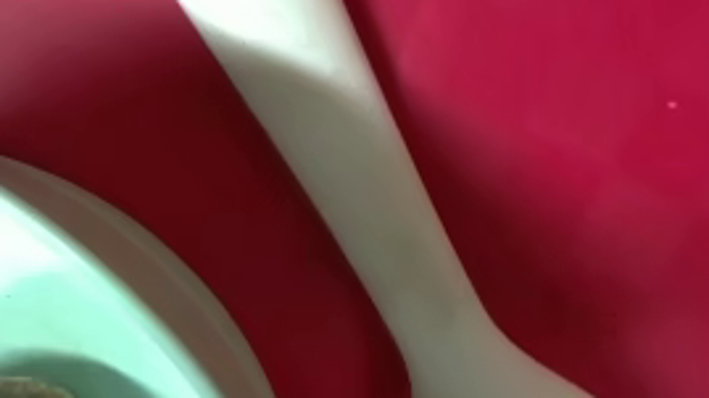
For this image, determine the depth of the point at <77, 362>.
115 mm

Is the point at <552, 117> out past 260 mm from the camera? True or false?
false

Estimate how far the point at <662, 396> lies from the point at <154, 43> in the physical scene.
82 mm

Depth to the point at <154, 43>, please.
111 mm

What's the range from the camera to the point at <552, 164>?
110 mm

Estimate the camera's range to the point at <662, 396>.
114 mm

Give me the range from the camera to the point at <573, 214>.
111 mm

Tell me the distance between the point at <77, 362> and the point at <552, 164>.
69 mm

